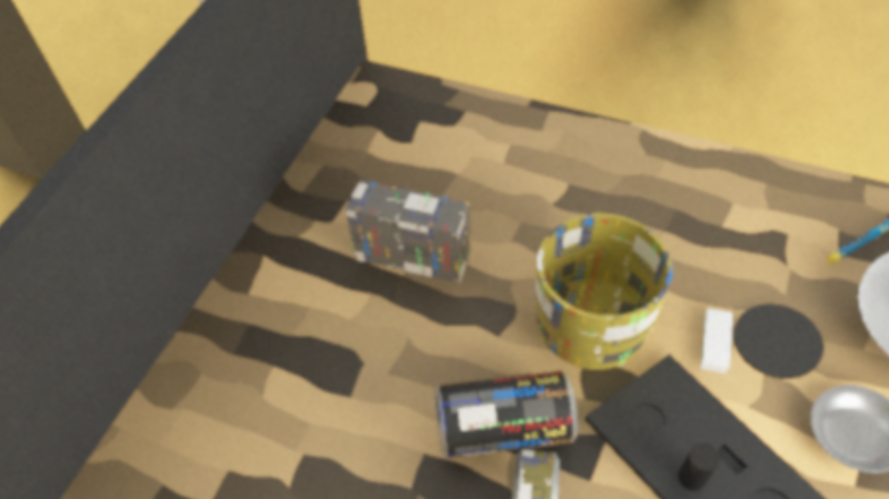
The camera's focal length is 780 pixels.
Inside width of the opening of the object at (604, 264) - 115 mm
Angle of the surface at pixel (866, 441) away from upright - 90°
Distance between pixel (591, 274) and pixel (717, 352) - 150 mm
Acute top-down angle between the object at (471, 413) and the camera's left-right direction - 7°
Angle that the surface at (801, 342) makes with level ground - 0°
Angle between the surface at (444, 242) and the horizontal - 90°
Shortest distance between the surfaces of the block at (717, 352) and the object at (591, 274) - 52 mm
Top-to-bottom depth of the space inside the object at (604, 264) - 94 mm
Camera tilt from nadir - 39°
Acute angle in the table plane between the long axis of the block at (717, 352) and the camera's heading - 17°
